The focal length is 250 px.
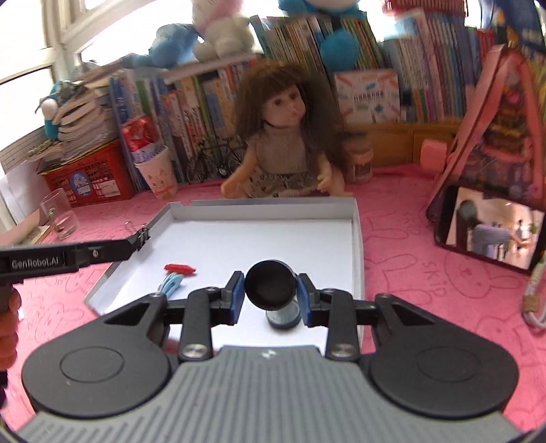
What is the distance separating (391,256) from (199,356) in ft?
0.899

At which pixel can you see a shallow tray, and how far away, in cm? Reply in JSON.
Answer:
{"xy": [357, 238], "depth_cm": 27.3}

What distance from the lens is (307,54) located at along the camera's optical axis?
422 mm

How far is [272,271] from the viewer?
0.145m

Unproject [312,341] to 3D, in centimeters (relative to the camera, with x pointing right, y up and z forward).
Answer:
(3.9, -11.2, 20.8)

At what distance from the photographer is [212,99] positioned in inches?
19.14

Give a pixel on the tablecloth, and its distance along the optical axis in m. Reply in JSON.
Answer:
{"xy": [426, 272], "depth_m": 0.241}

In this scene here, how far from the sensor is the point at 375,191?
0.397 m

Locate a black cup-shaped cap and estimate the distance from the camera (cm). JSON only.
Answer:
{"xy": [270, 284], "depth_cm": 14.4}

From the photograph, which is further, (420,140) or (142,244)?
(420,140)

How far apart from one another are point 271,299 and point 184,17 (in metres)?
0.748

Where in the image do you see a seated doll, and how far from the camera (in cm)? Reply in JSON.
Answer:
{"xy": [283, 150], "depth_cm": 39.7}

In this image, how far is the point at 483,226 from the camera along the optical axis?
22.5 cm

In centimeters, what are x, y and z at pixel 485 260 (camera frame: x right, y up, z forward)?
(26.5, -5.4, 22.5)

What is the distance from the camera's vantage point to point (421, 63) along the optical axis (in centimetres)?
34.2

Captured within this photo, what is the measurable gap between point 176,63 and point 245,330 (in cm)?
55.4

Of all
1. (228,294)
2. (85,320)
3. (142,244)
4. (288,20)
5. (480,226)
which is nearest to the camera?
(228,294)

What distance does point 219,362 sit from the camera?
51 mm

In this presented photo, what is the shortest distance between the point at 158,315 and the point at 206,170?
48.3 cm

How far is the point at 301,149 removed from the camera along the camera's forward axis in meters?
0.390

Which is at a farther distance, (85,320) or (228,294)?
(85,320)
